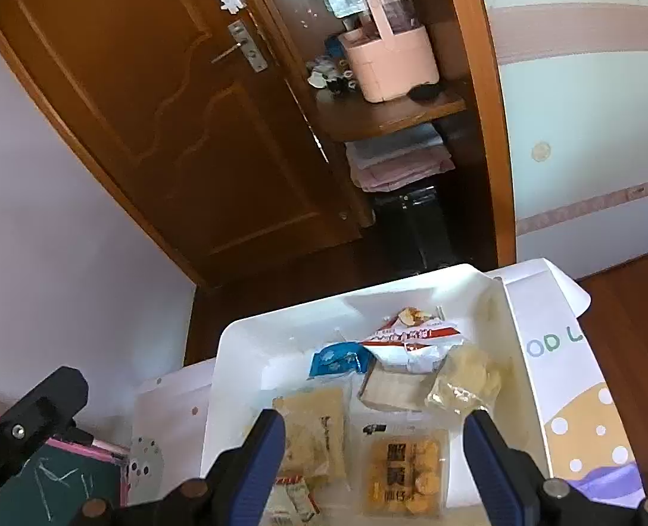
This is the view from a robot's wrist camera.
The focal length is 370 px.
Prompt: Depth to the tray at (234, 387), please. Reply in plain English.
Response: Roughly 396 mm from the viewpoint.

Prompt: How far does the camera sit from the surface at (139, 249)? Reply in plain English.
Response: Roughly 1424 mm.

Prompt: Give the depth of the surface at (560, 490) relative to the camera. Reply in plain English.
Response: I'd say 57 mm.

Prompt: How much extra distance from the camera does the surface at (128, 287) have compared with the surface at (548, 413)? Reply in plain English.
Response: The surface at (128, 287) is 1015 mm farther back.

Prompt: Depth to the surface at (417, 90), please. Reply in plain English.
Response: I'd say 730 mm.

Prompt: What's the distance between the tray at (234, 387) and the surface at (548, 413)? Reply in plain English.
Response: I'd say 341 mm.

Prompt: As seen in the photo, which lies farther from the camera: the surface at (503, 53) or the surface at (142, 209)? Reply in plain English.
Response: The surface at (142, 209) sits farther back.

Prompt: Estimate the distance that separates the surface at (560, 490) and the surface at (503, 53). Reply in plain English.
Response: Roughly 700 mm in a straight line.

